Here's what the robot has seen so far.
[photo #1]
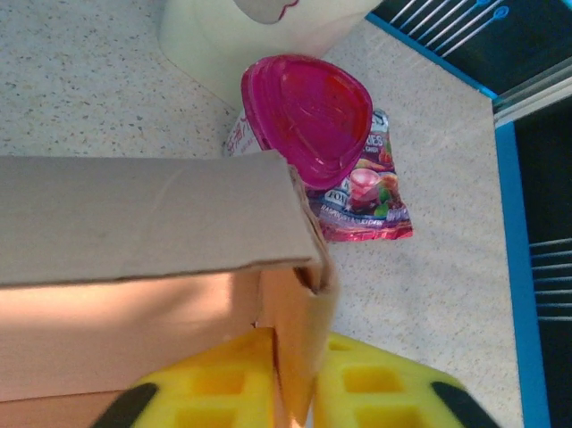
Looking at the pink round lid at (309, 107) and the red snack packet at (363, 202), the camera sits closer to the pink round lid.
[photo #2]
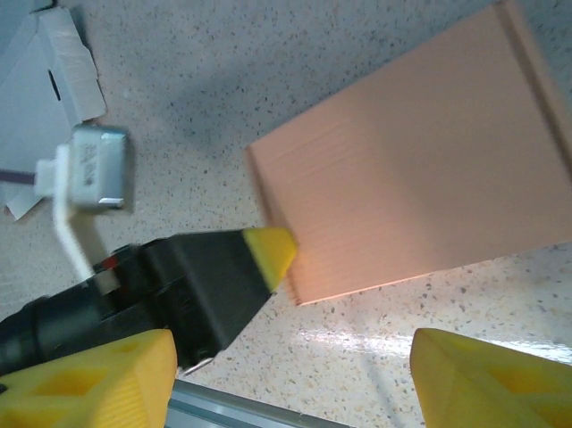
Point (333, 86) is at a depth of 0.229 m.
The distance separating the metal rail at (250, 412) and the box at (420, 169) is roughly 0.232 m.
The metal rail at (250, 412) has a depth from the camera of 0.279 m.
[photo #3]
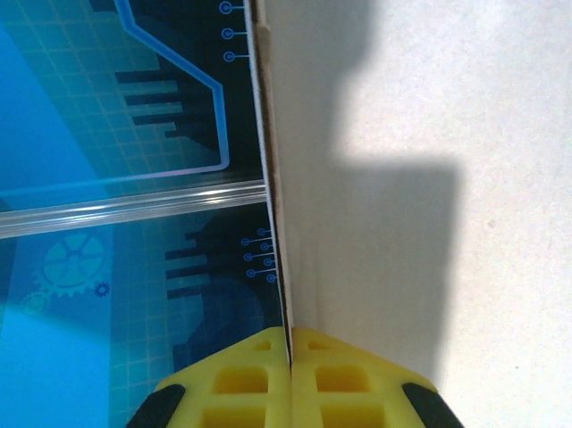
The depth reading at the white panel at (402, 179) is 0.099 m.
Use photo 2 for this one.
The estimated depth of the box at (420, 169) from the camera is 0.163 m.
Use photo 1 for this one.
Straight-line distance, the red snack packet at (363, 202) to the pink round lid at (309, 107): 0.140 m.
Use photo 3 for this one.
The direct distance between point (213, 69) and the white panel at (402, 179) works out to 0.516 m.
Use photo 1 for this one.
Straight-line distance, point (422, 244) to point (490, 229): 0.148 m.
